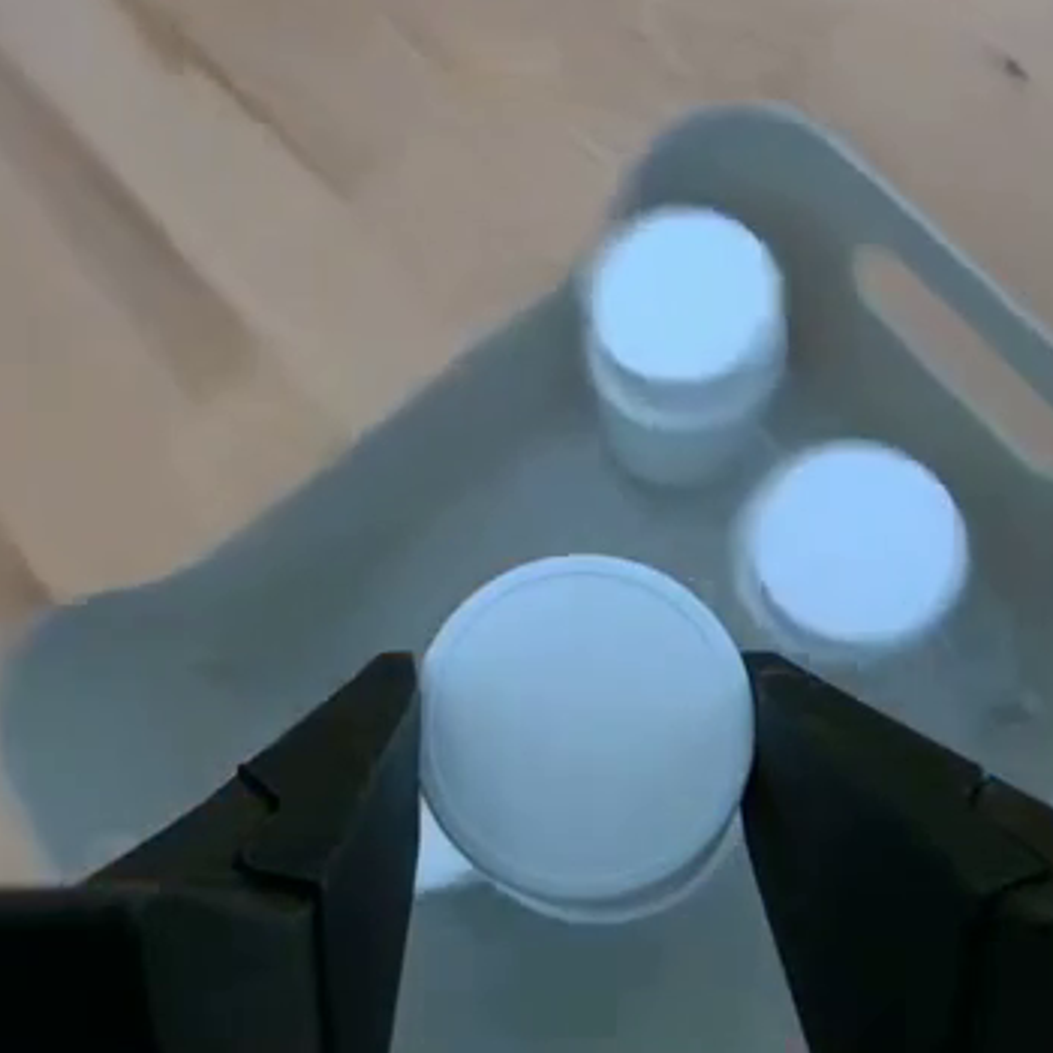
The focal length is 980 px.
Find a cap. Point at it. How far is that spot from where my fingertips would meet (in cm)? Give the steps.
Where the fingertips would meet: pixel (571, 689), depth ≈ 10.9 cm
Cap: pixel (582, 672), depth ≈ 9.9 cm
Forward = object depth − fingertip depth = 9.9 − 10.9 = -1.0 cm
Right of the fingertips ≈ 0.0 cm
Down from the fingertips ≈ -0.3 cm
Distance = √(forward² + right² + down²) = √((-1.0)² + 0.0² + (-0.3)²) = 1.0 cm
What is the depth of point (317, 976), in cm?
6.1
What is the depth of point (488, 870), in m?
0.09
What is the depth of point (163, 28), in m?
0.31
